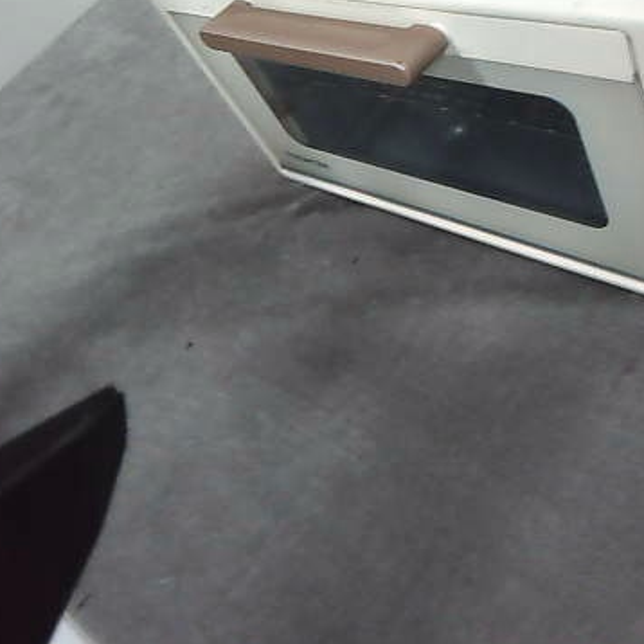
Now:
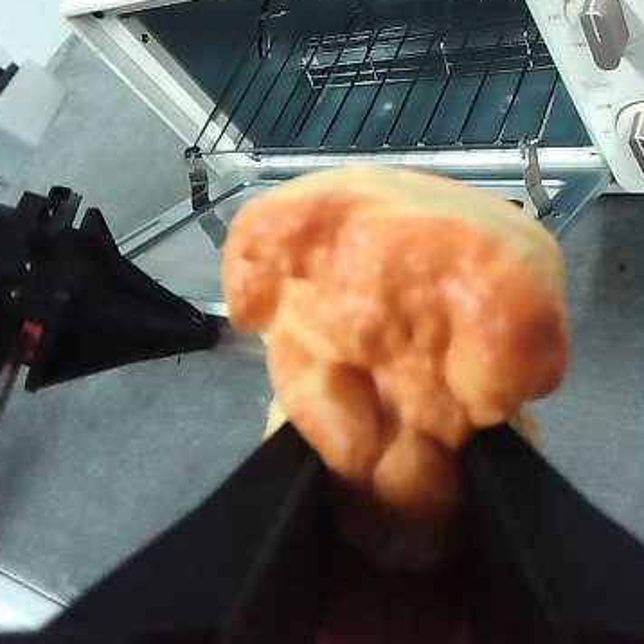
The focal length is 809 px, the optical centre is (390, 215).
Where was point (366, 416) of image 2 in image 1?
moved
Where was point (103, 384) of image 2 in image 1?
[110, 346]
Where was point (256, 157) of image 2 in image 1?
[310, 153]
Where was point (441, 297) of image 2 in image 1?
moved
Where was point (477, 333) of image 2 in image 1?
moved
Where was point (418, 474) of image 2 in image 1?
moved
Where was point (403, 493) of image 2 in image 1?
moved
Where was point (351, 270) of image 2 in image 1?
moved
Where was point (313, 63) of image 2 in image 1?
hidden
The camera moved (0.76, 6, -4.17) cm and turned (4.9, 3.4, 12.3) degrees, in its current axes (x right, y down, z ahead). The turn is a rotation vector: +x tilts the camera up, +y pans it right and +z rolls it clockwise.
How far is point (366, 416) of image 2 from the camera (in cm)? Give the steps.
Match in image 1: it moved, so can't triangulate
Depth by eye ≈ 9.4 cm
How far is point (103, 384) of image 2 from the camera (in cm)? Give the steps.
Match in image 1: (110, 346)
Lens distortion: small
Without the rotation = (110, 346) rotated by (-4.9, -3.4, -12.3) degrees = (93, 486)
Shift in y = 486 - 384 = 102 px
Pixels from centre = 486 - 215 = 271 px
Depth = (focal length · move down - pixels from centre · move ahead) / shift = (809 · 6 - 271 · (-4.17)) / 102 = (4854 - (-1130.07)) / 102 = 5984.07 / 102 = 58.7 cm
